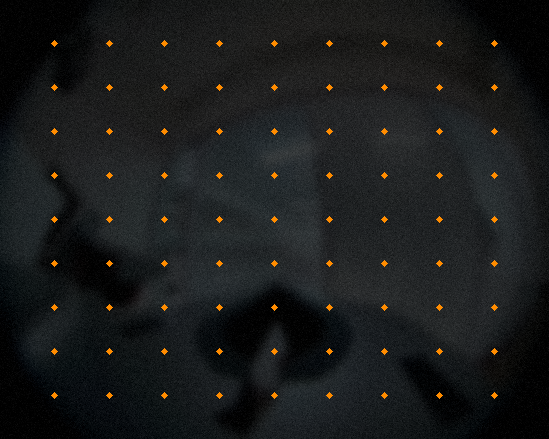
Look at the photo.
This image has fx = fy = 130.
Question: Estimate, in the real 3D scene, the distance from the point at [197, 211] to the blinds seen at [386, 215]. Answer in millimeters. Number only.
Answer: 1291

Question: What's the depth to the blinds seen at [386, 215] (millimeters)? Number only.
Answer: 529

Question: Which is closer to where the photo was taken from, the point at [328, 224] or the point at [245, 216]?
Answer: point at [328, 224]

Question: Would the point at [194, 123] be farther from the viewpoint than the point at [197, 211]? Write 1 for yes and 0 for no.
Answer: 1

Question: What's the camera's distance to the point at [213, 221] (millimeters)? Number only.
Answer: 905

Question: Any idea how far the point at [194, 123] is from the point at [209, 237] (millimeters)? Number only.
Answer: 1399

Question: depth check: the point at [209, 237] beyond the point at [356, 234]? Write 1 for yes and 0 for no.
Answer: 1

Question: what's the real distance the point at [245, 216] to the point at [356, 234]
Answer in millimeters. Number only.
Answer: 642

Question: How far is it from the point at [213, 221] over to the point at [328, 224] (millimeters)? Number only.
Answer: 779

